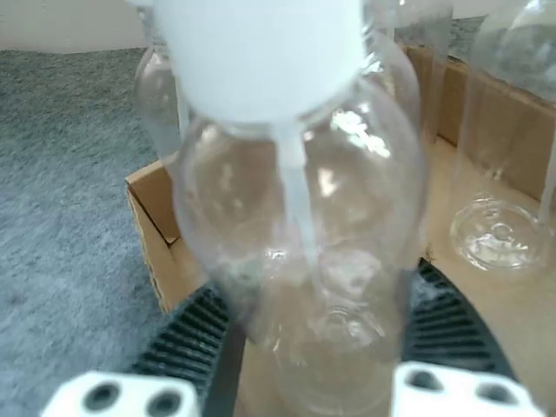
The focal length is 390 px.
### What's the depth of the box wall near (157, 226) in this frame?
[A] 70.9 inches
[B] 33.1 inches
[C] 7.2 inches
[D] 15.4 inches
C

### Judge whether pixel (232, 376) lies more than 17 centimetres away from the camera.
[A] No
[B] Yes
A

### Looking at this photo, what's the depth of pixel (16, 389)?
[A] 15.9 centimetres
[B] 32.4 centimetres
A

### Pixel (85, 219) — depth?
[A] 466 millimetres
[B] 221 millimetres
B

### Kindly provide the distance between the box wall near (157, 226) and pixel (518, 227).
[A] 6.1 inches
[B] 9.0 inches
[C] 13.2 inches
A

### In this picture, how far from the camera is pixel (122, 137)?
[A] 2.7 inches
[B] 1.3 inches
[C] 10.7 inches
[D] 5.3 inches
C

